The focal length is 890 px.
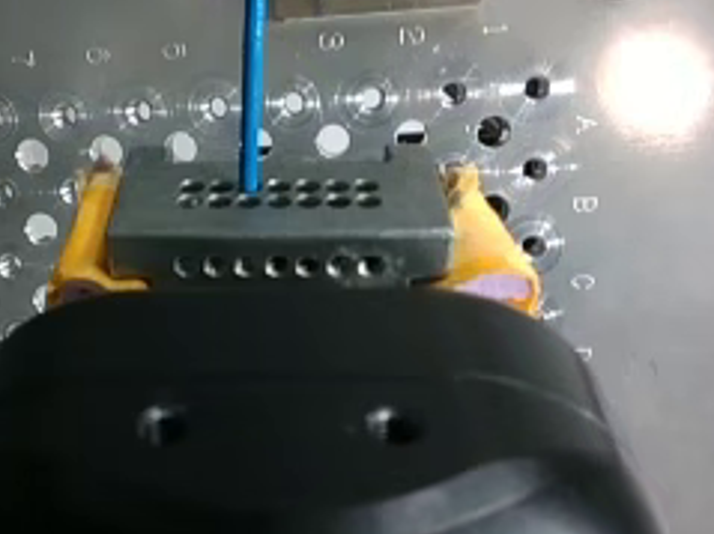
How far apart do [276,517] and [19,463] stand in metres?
0.020

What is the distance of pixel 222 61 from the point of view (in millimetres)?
226

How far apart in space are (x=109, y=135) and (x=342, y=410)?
0.178 meters

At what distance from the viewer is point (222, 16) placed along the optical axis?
0.734ft

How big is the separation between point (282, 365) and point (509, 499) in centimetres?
2.1

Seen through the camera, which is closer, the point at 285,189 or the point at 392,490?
the point at 392,490

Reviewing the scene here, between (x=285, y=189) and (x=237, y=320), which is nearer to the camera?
(x=237, y=320)

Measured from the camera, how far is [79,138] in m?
0.230

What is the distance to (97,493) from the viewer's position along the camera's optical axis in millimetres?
62

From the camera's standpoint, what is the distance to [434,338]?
7.9 cm

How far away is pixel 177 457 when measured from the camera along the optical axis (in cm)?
6.5

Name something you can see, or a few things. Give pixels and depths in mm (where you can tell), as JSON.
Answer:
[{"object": "connector", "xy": [276, 258], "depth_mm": 111}, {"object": "blue cable", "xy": [258, 34]}]

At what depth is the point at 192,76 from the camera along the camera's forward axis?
0.227m

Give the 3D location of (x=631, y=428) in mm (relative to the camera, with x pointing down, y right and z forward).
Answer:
(43, 73, 252)

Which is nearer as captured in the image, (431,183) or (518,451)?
(518,451)

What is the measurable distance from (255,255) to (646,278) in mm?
158

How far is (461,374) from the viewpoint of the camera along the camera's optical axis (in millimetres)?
75

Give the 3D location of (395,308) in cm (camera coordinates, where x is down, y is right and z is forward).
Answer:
(0.4, 0.4, 8.3)
